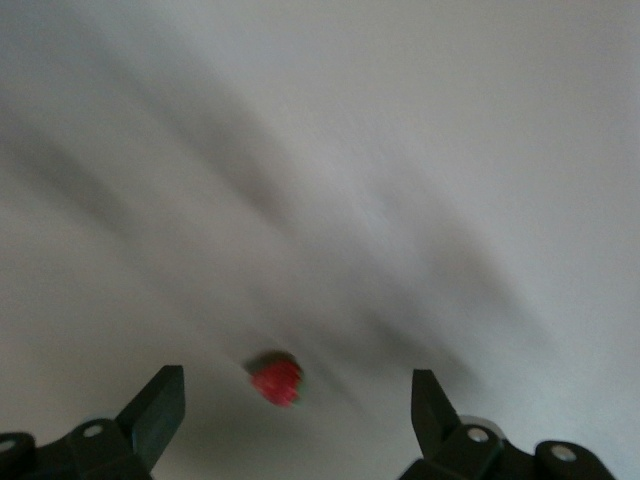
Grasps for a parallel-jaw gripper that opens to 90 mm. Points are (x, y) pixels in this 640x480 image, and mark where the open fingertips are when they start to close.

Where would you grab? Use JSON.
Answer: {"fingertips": [[243, 372], [310, 385]]}

